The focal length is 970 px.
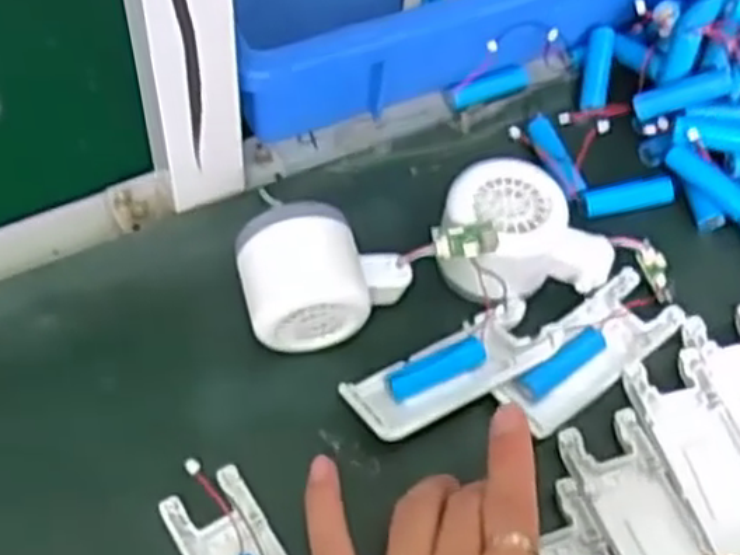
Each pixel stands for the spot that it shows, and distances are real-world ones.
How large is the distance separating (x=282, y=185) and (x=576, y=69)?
0.636 feet

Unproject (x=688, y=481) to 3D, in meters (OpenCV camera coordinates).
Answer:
(0.145, 0.094, 0.460)

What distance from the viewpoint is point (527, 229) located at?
1.559 ft

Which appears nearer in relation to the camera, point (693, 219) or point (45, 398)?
point (45, 398)

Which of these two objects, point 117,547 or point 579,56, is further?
point 579,56

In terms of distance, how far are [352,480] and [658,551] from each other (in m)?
0.138

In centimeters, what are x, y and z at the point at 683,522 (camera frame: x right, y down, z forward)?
(13.9, 10.9, 44.7)

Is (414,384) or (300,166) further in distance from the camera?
(300,166)

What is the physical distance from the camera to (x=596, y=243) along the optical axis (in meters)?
0.492

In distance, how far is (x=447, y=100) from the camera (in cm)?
58.8

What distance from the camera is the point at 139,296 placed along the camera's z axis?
49.6 centimetres

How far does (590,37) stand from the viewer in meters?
0.592

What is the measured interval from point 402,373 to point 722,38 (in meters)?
0.267

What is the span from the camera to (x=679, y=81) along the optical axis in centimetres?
55.2

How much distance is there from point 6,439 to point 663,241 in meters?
0.356

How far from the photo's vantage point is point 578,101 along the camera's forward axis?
1.932ft

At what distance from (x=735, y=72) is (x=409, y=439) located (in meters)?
0.275

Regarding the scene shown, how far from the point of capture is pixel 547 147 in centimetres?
54.7

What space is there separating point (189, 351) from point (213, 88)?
0.427 feet

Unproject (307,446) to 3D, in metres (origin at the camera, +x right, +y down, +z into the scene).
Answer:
(-0.029, 0.080, 0.455)

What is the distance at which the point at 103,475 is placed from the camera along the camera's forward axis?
0.435 metres

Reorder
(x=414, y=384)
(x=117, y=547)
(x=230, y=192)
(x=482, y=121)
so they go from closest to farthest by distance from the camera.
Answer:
(x=117, y=547) → (x=414, y=384) → (x=230, y=192) → (x=482, y=121)

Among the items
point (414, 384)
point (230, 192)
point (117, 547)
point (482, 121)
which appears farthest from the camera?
point (482, 121)
